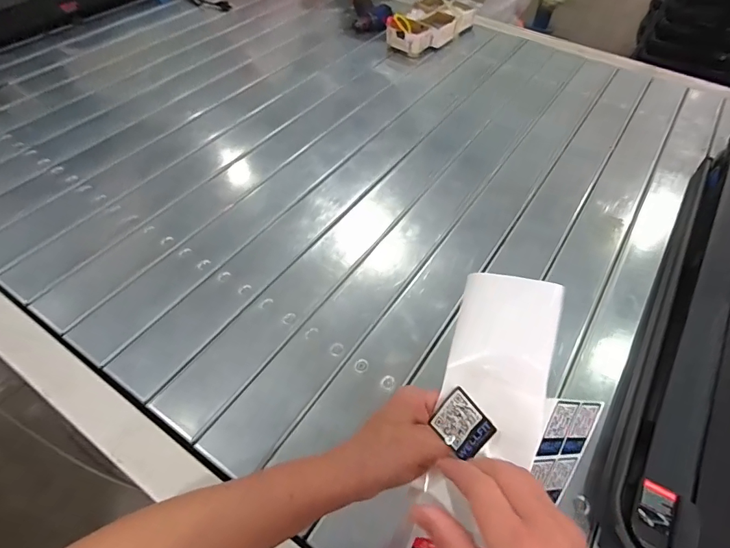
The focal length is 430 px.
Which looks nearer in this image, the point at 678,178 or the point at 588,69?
the point at 678,178

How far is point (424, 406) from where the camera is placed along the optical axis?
1.008 ft

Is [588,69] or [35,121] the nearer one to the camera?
[35,121]

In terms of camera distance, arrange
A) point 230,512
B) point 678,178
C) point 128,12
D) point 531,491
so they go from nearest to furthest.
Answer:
point 531,491 < point 230,512 < point 678,178 < point 128,12

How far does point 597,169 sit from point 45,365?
117.8cm

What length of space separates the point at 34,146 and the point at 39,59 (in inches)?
19.72

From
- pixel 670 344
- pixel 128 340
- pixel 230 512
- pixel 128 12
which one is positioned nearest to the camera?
pixel 230 512

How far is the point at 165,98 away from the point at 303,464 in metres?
1.216

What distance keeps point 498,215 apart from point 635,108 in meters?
0.690

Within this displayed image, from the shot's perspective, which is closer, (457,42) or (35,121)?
(35,121)

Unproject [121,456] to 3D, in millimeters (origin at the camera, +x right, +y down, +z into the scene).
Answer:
(-331, 249, 603)

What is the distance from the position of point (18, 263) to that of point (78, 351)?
25.5 cm

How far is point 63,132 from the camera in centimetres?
106.4

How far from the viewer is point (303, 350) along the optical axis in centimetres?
69.3

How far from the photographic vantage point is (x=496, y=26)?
1482 millimetres

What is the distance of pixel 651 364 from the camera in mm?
617

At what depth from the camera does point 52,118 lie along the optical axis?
1.117 meters

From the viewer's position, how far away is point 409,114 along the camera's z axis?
1.157 metres

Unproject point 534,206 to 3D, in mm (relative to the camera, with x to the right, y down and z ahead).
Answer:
(368, -145, 905)

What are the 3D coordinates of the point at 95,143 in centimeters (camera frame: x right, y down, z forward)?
(-64.1, -31.2, 105.4)

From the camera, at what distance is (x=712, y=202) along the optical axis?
2.736 ft

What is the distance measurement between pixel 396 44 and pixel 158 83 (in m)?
0.716

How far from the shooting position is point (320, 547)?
0.522 metres
